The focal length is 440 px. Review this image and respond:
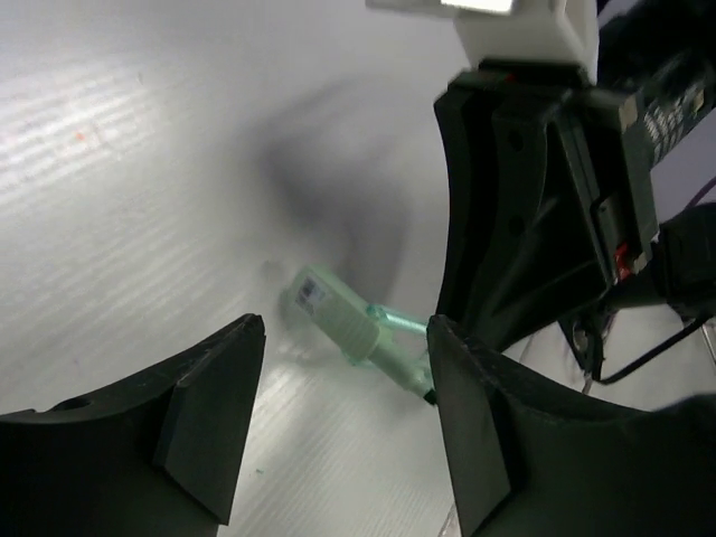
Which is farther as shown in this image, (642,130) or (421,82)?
(421,82)

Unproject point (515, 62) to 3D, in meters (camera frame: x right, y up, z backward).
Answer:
(0.057, 0.078, -0.160)

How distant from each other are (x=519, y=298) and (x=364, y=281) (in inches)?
3.26

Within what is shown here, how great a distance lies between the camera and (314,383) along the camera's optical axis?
0.672 feet

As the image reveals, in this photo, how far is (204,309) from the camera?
0.574 ft

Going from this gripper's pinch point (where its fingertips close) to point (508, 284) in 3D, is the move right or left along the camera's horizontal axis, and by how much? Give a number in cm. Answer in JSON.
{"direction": "right", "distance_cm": 6.7}

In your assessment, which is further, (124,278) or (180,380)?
(124,278)

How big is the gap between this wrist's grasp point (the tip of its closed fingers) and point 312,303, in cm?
3.5

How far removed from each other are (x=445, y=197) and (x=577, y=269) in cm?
13.5

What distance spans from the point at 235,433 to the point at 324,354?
0.307 ft

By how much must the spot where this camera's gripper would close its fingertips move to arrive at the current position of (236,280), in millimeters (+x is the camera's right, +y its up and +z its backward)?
(-47, 14, -37)

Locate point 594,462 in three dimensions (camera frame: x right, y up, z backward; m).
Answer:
(0.027, -0.021, -0.050)

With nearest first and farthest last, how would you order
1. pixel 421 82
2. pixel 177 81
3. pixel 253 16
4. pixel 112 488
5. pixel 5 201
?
1. pixel 112 488
2. pixel 5 201
3. pixel 177 81
4. pixel 253 16
5. pixel 421 82

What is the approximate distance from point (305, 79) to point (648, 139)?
163 mm

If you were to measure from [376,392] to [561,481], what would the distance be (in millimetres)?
177

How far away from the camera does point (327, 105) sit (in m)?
0.241

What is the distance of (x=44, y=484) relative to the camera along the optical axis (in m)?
0.054

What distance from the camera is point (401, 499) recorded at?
0.749ft

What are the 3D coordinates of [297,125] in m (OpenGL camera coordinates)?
(-0.033, 0.076, -0.224)

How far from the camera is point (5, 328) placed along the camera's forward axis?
13.2 centimetres

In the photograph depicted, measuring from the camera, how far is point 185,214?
17.6cm

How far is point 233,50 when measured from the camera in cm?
20.5

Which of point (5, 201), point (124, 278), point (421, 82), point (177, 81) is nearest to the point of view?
point (5, 201)

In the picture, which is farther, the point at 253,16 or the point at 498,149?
the point at 253,16

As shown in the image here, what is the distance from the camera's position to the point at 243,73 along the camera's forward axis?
0.206 meters

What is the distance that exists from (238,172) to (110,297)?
7.6 cm

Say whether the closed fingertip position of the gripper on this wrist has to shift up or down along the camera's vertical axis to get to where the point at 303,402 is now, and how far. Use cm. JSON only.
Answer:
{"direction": "down", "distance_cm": 4.2}
